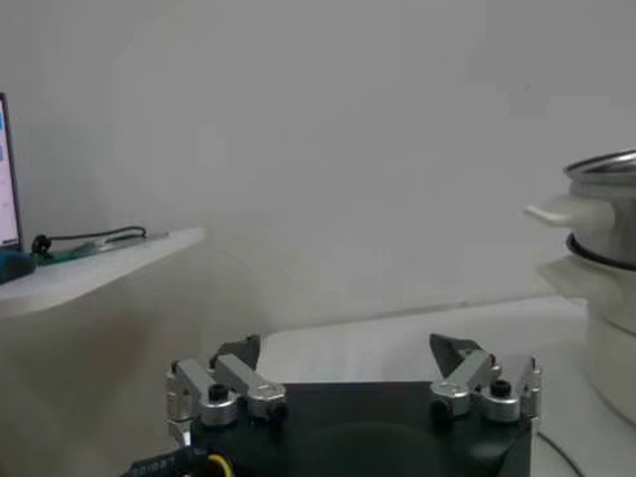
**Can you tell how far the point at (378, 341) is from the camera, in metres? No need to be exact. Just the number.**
0.62

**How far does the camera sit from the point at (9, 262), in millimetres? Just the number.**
440

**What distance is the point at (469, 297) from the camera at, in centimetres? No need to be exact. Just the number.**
70

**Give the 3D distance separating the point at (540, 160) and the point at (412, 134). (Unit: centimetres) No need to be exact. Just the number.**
20

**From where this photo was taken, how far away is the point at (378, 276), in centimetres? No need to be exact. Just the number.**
72

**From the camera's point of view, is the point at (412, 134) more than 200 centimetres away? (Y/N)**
N

